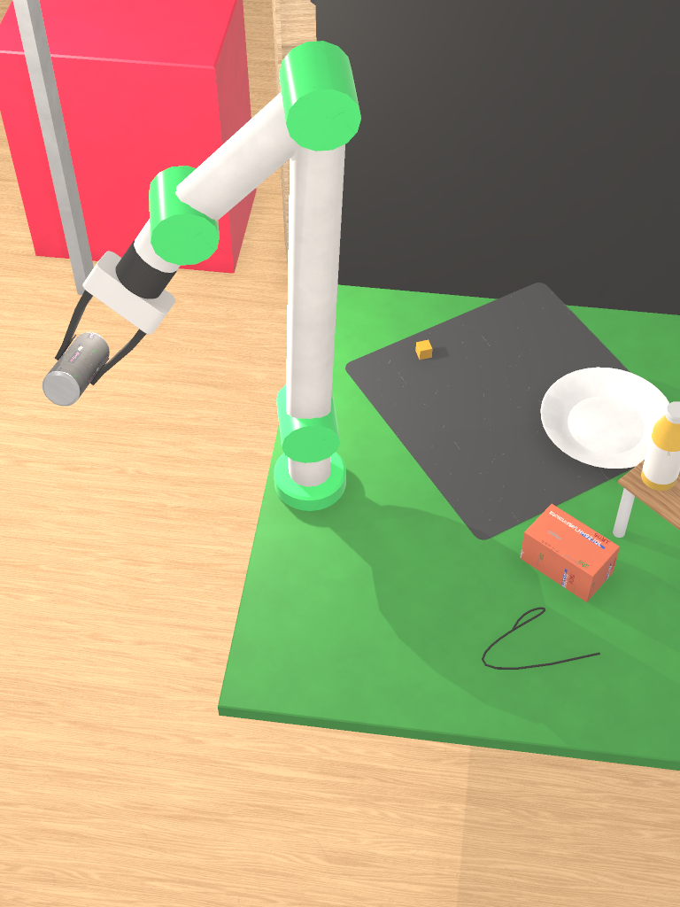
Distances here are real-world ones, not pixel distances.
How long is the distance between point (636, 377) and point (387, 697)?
72.3 cm

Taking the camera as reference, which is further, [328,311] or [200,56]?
[200,56]

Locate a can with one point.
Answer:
(75,369)

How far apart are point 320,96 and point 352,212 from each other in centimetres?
104.6

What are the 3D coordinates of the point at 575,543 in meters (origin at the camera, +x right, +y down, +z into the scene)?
(0.346, 0.132, 1.975)

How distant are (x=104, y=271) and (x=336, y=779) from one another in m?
1.222

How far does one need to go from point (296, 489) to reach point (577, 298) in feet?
2.821

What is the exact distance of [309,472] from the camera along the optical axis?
6.764 feet

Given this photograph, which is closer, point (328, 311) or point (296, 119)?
point (296, 119)

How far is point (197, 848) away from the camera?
2487 millimetres

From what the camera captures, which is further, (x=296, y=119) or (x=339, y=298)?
(x=339, y=298)

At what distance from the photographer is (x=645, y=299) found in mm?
2629

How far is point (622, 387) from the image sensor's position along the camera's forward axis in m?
2.243

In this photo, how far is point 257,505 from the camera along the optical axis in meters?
2.986

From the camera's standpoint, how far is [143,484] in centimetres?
302.5

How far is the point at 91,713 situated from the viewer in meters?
2.664

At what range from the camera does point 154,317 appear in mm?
1779

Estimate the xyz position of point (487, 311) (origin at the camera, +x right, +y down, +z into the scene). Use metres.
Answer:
(0.261, -0.251, 2.375)
